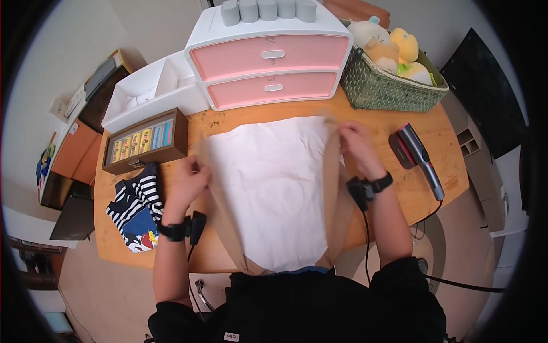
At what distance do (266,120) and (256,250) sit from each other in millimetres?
323

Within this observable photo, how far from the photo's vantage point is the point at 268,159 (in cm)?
41.6

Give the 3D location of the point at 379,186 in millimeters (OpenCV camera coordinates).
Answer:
(220, 32, 291)

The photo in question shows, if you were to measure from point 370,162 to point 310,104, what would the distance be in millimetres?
260

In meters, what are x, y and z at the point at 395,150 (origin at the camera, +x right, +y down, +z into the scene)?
(0.368, -0.056, 0.404)

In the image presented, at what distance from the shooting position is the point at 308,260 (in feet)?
1.173

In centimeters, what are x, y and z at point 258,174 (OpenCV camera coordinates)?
(-2.0, 1.0, 40.5)

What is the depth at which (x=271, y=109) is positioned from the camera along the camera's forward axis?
0.467 m

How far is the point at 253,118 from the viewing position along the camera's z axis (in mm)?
453

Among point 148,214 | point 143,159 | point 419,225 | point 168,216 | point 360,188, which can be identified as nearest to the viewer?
point 168,216

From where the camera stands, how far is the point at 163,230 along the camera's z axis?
0.261m

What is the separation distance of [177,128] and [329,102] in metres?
0.430

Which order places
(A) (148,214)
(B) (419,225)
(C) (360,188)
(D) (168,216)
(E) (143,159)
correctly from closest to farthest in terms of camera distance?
(D) (168,216) → (C) (360,188) → (A) (148,214) → (E) (143,159) → (B) (419,225)

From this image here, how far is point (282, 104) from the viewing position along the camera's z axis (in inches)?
18.76

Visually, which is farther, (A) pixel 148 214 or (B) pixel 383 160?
(B) pixel 383 160

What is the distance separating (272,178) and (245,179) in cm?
6.2

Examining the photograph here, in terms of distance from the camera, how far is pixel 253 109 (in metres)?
0.468

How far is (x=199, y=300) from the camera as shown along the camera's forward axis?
807 millimetres

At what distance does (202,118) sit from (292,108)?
25.7 centimetres

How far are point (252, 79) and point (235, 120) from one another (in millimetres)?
122

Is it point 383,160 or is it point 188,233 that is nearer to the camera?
point 188,233

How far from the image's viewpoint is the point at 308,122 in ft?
1.450

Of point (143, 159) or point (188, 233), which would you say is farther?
point (143, 159)
